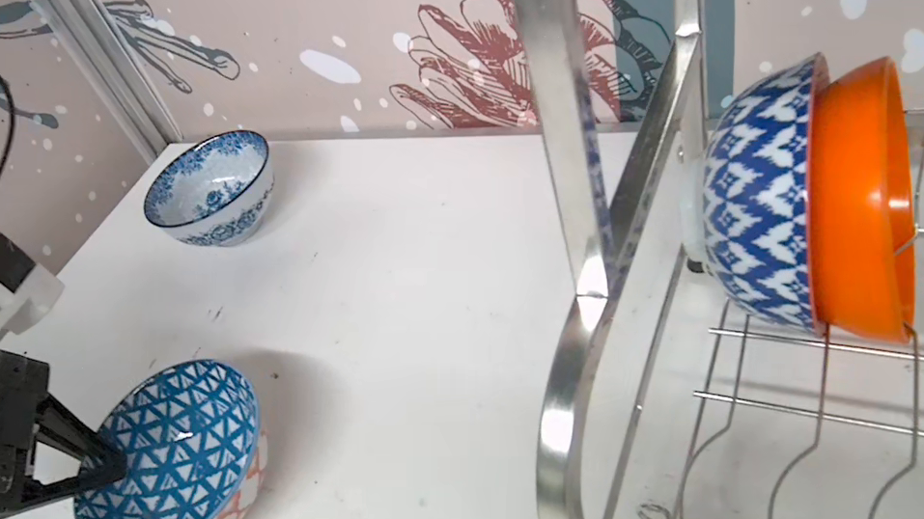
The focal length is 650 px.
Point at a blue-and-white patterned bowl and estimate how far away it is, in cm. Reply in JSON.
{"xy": [756, 174], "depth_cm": 25.8}
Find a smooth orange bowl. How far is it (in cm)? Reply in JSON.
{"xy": [858, 177], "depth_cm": 24.0}
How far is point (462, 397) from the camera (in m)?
0.406
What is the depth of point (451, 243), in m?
0.498
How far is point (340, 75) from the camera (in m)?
0.645
